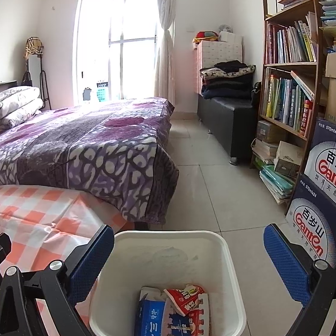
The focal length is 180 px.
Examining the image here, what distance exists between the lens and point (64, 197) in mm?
454

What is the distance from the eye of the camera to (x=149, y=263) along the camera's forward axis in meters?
0.373

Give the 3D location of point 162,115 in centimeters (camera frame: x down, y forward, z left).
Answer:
(-27.1, 93.2, 3.4)

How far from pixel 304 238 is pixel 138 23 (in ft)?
9.448

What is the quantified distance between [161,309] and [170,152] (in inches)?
46.03

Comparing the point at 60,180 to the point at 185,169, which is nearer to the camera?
the point at 60,180

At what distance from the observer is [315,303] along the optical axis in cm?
3.4

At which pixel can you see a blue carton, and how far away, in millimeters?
[149,318], 327 millimeters

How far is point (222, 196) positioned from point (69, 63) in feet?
8.905

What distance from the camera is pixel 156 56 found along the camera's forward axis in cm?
209.5

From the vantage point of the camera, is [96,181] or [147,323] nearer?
[147,323]

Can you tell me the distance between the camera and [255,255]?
1.799ft

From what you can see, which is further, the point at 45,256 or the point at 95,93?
the point at 95,93

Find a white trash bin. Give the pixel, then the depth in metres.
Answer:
(229, 267), 0.261 metres

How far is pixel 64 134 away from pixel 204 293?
29.57 inches

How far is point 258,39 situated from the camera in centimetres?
125.3

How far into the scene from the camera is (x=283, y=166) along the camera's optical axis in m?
0.698

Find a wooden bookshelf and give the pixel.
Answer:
(291, 79)

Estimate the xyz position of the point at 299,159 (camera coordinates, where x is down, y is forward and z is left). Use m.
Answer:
(-0.042, 0.670, -0.578)

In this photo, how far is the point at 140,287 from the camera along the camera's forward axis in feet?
1.367
